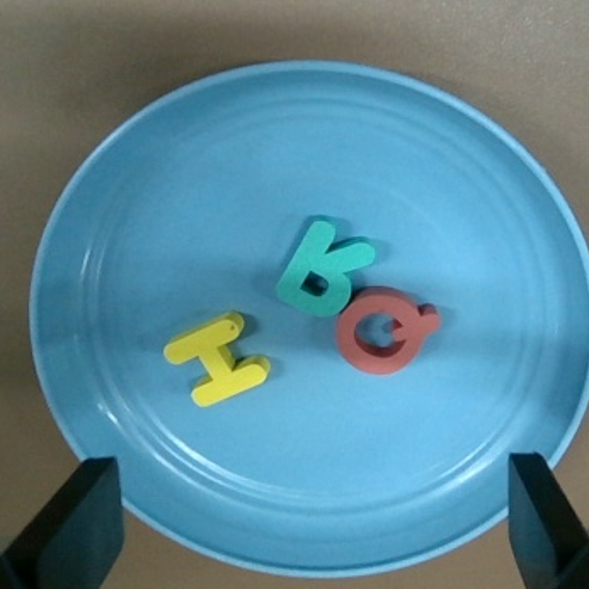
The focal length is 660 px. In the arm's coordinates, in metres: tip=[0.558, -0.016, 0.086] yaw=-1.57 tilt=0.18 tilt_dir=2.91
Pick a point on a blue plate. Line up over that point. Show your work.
Blue plate: pixel (101, 240)
Going straight down, the gripper lands at: (335, 328)
Error right in the picture: about -0.082 m
Error up in the picture: about 0.034 m
Picture right, in the arm's axes = (cos(yaw), sin(yaw)) = (cos(-1.57), sin(-1.57)) = (0.001, -1.000)
Picture up, in the arm's axes = (-sin(yaw), cos(yaw)) = (1.000, 0.001)
Move = error right * picture right + error up * picture up = -0.082 * (0.001, -1.000) + 0.034 * (1.000, 0.001) = (0.034, 0.082) m
Goal = tip + move = (0.558, -0.016) + (0.034, 0.082) = (0.592, 0.066) m
Length of the move = sqrt(0.034^2 + 0.082^2) = 0.089 m
Lined up before moving (within 0.02 m)? 0.089 >= 0.02, so no
